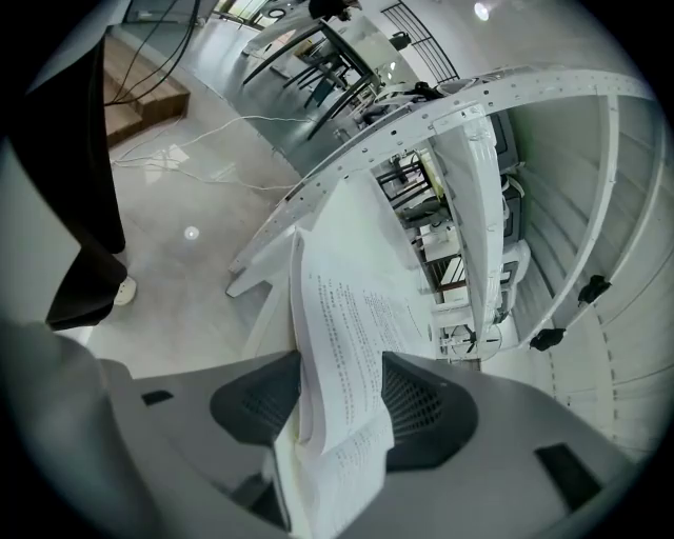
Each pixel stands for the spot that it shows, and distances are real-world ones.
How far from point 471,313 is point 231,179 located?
2.456m

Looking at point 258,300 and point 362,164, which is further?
point 258,300

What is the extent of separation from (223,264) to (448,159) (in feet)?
3.495

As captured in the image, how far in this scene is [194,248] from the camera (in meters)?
0.571

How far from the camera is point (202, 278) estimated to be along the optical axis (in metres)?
0.583

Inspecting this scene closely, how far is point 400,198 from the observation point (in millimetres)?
2133

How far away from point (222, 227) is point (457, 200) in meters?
1.175

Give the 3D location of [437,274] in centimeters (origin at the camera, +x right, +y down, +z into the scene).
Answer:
(261.3, 4.0, 385.6)

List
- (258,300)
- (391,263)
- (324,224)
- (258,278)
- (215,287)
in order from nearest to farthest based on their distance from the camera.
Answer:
(324,224), (391,263), (258,278), (215,287), (258,300)

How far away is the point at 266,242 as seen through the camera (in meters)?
0.477

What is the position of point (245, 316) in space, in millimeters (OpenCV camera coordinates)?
(-461, 215, 703)

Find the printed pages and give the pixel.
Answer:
(342, 317)

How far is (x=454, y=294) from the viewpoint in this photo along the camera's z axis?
3.787 m

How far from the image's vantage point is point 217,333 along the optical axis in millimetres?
584

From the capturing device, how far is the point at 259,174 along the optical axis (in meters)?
0.829

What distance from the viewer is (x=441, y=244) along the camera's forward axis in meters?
3.249

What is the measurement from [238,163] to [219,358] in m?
1.057

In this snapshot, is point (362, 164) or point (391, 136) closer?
point (391, 136)
